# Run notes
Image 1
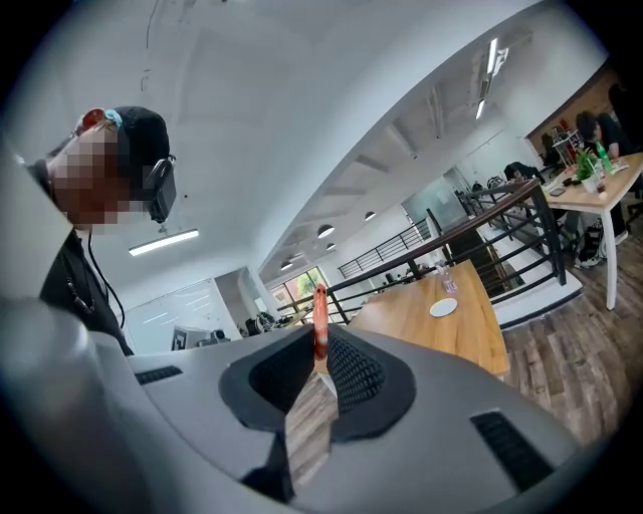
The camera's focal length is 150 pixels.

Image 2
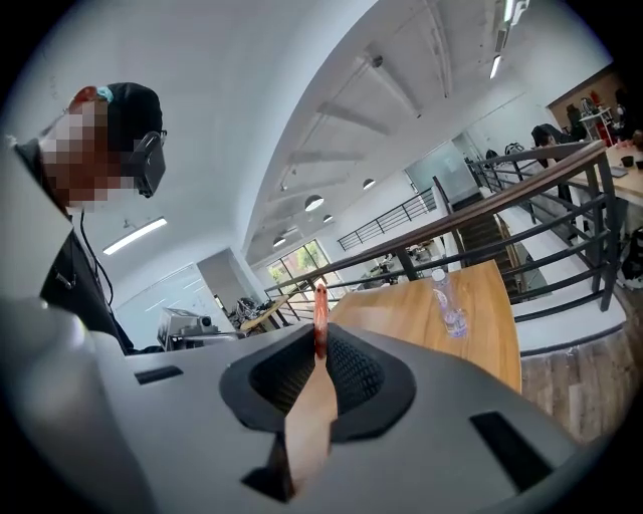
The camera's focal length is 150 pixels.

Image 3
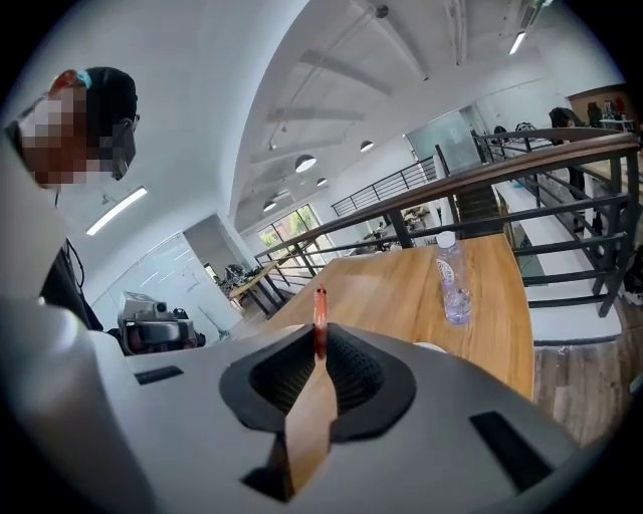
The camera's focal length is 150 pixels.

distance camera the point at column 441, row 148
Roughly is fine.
Roughly 3.5 meters
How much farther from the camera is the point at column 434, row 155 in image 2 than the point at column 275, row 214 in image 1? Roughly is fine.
1.8 meters
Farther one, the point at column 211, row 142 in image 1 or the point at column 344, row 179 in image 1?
The point at column 344, row 179 in image 1
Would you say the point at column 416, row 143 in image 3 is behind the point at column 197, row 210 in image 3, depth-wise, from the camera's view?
Yes
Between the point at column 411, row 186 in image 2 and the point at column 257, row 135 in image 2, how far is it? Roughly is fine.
Roughly 5.2 meters
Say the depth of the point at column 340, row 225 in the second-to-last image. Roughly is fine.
Roughly 7.1 meters
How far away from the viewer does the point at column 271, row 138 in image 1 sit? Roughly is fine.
Roughly 1.7 meters
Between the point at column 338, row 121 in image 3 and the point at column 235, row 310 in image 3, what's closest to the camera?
The point at column 235, row 310 in image 3
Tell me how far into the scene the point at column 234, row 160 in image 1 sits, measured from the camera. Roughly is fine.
Roughly 1.9 meters
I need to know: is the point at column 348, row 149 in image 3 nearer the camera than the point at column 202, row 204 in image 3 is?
No
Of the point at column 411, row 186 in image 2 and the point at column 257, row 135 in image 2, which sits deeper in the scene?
The point at column 411, row 186 in image 2
